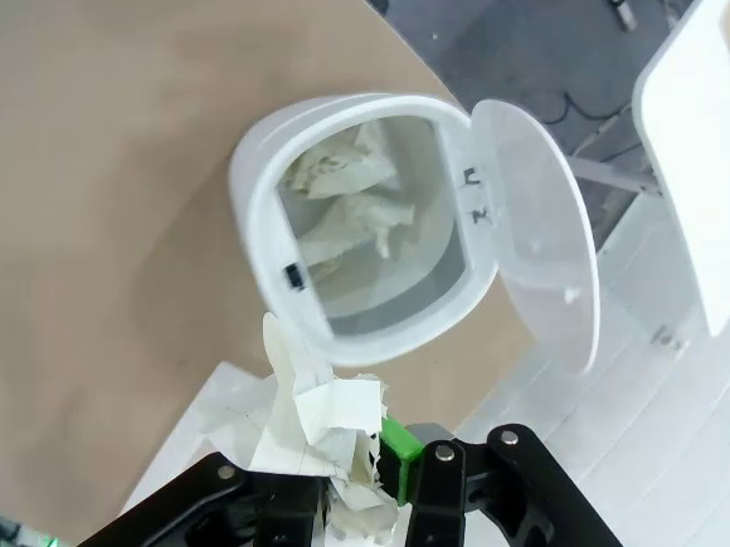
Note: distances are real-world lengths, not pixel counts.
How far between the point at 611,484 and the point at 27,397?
1.383m

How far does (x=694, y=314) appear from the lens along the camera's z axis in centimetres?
118.4

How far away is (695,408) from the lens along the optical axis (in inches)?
40.91

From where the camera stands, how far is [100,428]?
1.110 ft

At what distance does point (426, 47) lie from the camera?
1228 millimetres

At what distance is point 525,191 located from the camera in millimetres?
179

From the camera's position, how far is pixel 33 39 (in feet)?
0.731

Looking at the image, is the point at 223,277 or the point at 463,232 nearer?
the point at 463,232

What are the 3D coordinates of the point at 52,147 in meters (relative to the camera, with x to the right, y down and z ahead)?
(-0.216, -0.089, 0.256)

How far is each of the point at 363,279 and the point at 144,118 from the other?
18.8 cm

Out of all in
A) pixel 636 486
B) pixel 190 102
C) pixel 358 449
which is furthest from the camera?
pixel 636 486

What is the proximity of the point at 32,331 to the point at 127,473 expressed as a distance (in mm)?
164

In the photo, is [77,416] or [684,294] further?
[684,294]

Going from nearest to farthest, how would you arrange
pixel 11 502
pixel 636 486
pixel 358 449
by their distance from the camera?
pixel 358 449, pixel 11 502, pixel 636 486

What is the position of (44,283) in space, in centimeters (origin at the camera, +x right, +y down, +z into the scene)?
(-24.0, 0.5, 28.4)

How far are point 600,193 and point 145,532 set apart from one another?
1.910 meters

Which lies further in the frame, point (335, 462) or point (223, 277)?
point (223, 277)

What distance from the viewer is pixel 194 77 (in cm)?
27.8

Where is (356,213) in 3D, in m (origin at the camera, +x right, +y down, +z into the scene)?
(-0.006, -0.040, 0.304)

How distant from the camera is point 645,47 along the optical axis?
59.39 inches

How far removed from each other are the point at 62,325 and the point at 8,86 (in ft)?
0.605

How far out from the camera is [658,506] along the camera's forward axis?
962 millimetres

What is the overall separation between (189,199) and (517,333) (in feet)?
1.152
